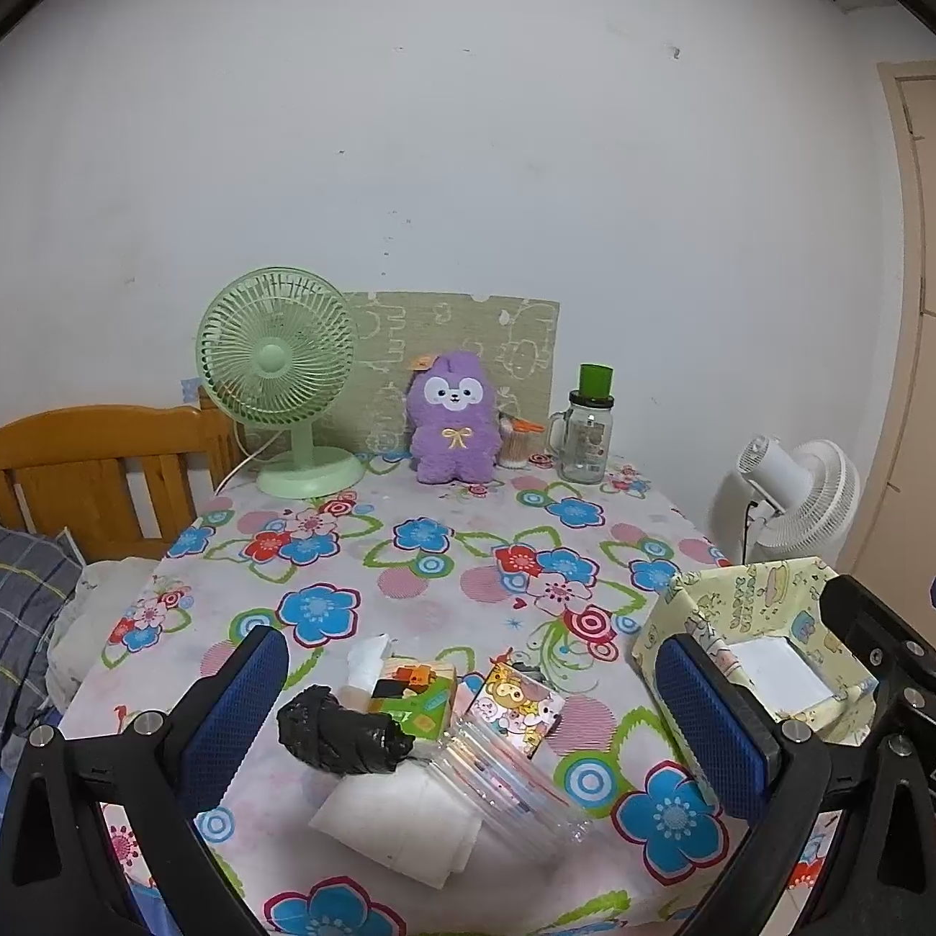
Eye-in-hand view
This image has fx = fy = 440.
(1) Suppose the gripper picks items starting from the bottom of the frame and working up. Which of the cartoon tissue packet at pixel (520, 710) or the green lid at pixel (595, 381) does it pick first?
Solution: the cartoon tissue packet
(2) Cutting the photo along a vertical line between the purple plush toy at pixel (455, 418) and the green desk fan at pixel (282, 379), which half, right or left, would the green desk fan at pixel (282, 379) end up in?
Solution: left
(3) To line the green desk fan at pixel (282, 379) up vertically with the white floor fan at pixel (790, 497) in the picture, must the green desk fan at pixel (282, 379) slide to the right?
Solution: yes
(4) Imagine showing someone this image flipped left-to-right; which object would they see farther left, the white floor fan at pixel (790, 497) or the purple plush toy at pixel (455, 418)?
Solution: the white floor fan
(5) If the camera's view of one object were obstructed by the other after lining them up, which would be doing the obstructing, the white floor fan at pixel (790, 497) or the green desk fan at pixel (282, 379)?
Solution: the green desk fan
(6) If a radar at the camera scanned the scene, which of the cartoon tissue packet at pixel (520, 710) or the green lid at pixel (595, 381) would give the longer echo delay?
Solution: the green lid
